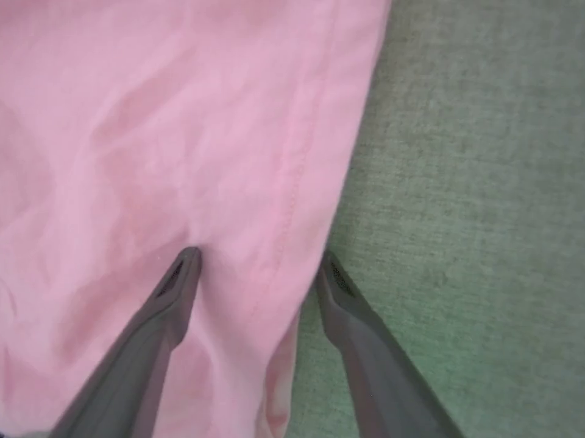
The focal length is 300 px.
the point at (390,17) depth from viewpoint:
8.7 centimetres
3D dist the point at (525,137) to the point at (560,272):
3.8 centimetres
lens-to-point at (531,57) distance:
8.5 centimetres
the point at (542,394) depth from viewpoint:
9.0 centimetres
the point at (525,137) observed depth:
8.6 centimetres
the point at (560,272) z-depth:
8.7 centimetres
the point at (310,363) camera depth:
9.9 centimetres
